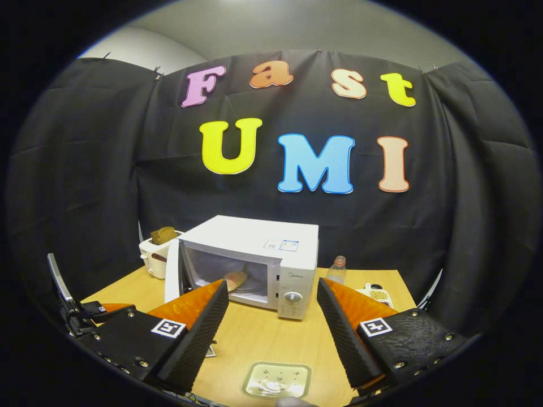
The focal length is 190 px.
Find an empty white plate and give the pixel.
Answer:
(277, 379)

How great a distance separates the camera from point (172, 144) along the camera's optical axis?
2.954 feet

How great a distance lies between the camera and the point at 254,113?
0.80 m

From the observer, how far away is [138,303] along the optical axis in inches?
16.40

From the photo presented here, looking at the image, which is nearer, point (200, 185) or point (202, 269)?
point (202, 269)

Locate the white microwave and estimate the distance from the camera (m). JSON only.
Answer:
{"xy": [272, 249], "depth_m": 0.470}

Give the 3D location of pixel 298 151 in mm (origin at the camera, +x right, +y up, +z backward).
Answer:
(125, 269, -796)

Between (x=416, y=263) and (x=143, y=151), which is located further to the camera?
(x=143, y=151)

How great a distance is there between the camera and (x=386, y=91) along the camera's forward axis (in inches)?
25.02

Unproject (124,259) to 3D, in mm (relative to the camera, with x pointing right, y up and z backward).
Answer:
(-1037, -436, -913)

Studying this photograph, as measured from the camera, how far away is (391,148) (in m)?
0.69

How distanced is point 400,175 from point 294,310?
2.594 feet

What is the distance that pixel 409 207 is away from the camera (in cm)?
70.6

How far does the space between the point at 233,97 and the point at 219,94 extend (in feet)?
0.32

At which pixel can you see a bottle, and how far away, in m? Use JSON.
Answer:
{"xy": [337, 270], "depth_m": 0.469}

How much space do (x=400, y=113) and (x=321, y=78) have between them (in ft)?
1.49

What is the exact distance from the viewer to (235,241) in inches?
20.10

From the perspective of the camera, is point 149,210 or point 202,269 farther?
point 149,210

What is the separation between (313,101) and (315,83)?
132mm

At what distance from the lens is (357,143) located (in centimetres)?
73.4
